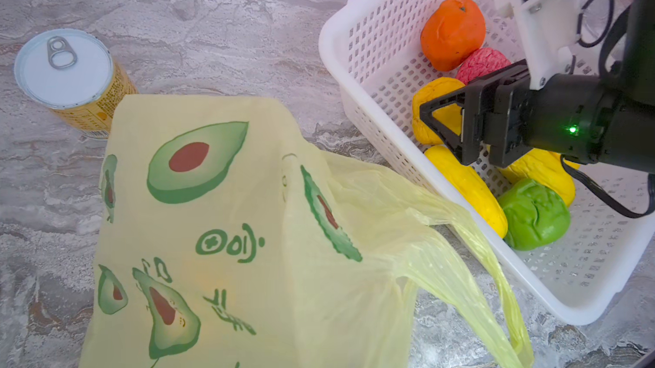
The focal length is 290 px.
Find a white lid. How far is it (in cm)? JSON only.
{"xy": [74, 86], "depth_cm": 26.0}
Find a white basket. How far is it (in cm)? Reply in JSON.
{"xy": [574, 271], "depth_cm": 28.8}
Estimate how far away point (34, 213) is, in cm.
28.6
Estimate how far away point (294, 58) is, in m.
0.38
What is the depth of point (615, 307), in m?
0.38
